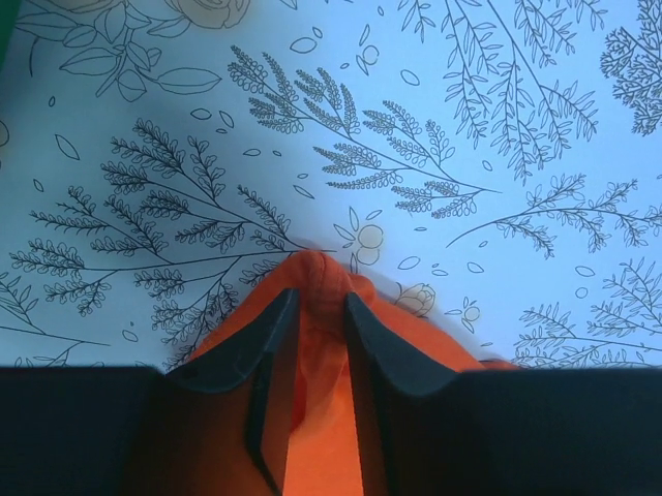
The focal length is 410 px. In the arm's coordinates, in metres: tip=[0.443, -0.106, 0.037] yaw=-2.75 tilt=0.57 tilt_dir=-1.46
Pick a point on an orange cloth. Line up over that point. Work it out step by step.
Orange cloth: at (323, 455)
Going straight down, the gripper lands at: (317, 297)
Error right in the picture ≈ 0.005 m
Error up in the picture ≈ -0.088 m
Picture right, in the arm's axes = (cos(yaw), sin(yaw)) = (cos(-2.75), sin(-2.75)) = (-0.924, -0.382)
Picture up, in the arm's axes = (-sin(yaw), cos(yaw)) = (0.382, -0.924)
Move = error right × picture right + error up × picture up = 0.005 × (-0.924, -0.382) + (-0.088) × (0.382, -0.924) = (-0.038, 0.079) m
Goal = tip + move = (0.443, -0.106) + (-0.038, 0.079) = (0.405, -0.027) m
Length of the move = √((-0.038)² + 0.079²) = 0.088 m
Lined up to begin with (within 0.02 m)? 0.088 ≥ 0.02, so no
